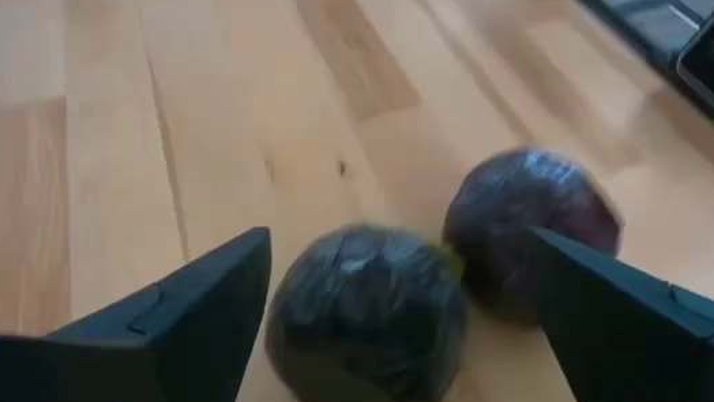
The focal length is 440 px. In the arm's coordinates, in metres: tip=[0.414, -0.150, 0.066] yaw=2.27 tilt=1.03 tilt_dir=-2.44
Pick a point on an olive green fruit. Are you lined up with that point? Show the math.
Olive green fruit: at (363, 316)
Going straight down, the gripper lands at: (402, 272)
Error right in the image: about -0.010 m
Error up in the image: about -0.011 m
Image right, in the arm's axes = (cos(yaw), sin(yaw)) = (cos(2.27), sin(2.27)) = (-0.644, 0.765)
Image up, in the arm's axes = (-sin(yaw), cos(yaw)) = (-0.765, -0.644)
Move = error right * image right + error up * image up = -0.010 * (-0.644, 0.765) + (-0.011) * (-0.765, -0.644) = (0.015, -0.001) m
Goal = tip + move = (0.414, -0.150) + (0.015, -0.001) = (0.429, -0.151) m
Length of the move = sqrt(0.015^2 + (-0.001)^2) = 0.015 m
Lined up (within 0.02 m)? 0.015 < 0.02, so yes
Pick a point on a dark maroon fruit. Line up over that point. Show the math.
Dark maroon fruit: at (506, 211)
Going straight down, the gripper lands at: (402, 272)
Error right in the image: about 0.037 m
Error up in the image: about 0.028 m
Image right, in the arm's axes = (cos(yaw), sin(yaw)) = (cos(2.27), sin(2.27)) = (-0.644, 0.765)
Image up, in the arm's axes = (-sin(yaw), cos(yaw)) = (-0.765, -0.644)
Move = error right * image right + error up * image up = 0.037 * (-0.644, 0.765) + 0.028 * (-0.765, -0.644) = (-0.045, 0.010) m
Goal = tip + move = (0.414, -0.150) + (-0.045, 0.010) = (0.369, -0.140) m
Length of the move = sqrt((-0.045)^2 + 0.010^2) = 0.046 m
Lined up before the move (within 0.02 m)? 0.046 >= 0.02, so no
